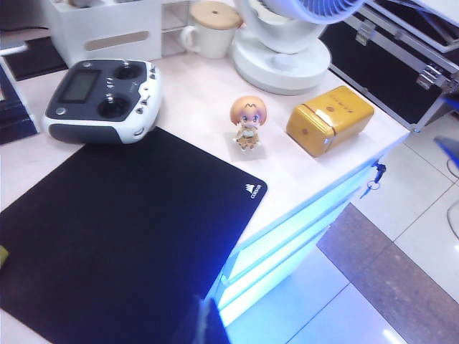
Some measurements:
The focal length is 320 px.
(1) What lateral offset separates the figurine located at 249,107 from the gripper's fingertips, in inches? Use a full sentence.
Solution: The left/right gap between the gripper fingers and the figurine located at 249,107 measures 1.0 inches right.
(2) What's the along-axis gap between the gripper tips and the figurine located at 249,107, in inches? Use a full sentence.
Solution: The fingertips would draw level with the figurine located at 249,107 after a forward move of 15.6 inches.
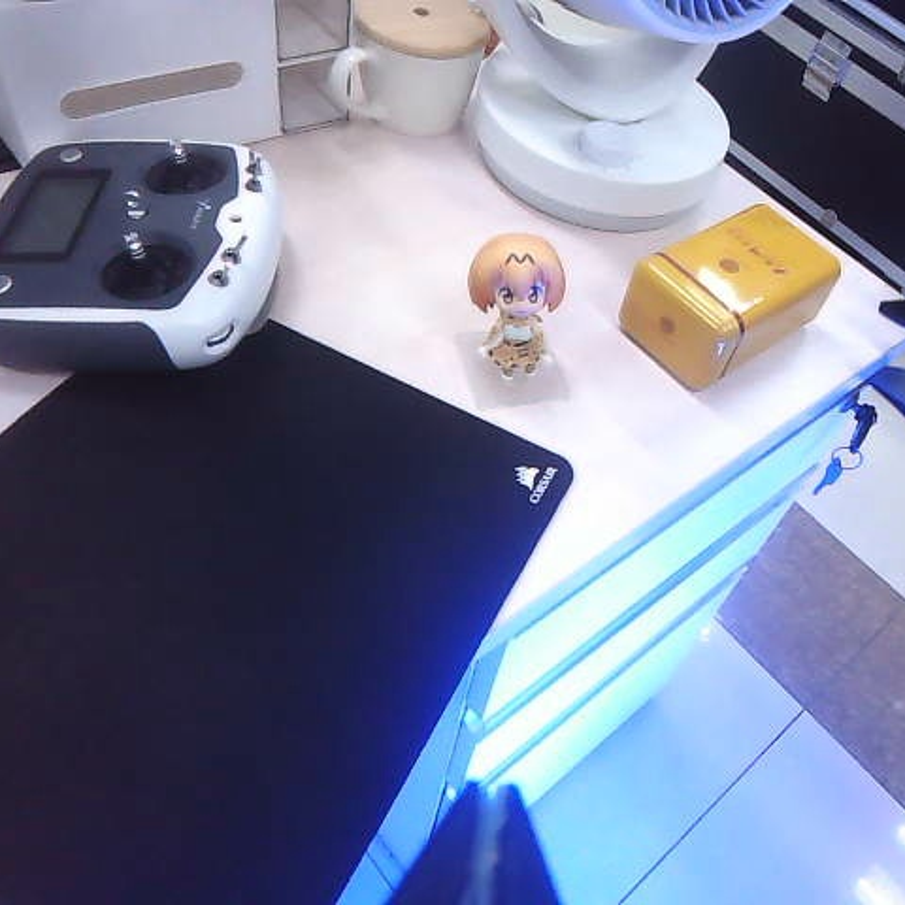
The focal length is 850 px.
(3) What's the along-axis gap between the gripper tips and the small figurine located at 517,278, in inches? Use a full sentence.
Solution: The fingertips would draw level with the small figurine located at 517,278 after a forward move of 15.7 inches.
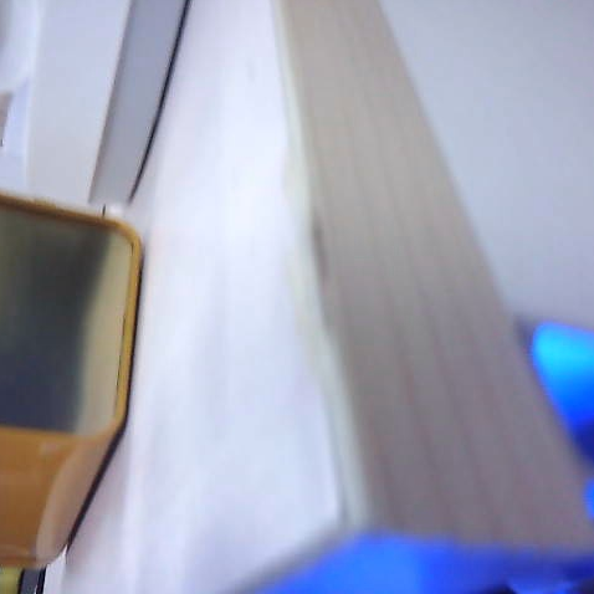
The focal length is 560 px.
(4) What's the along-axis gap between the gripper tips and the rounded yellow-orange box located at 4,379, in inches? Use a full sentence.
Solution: The fingertips would draw level with the rounded yellow-orange box located at 4,379 after a forward move of 2.1 inches.
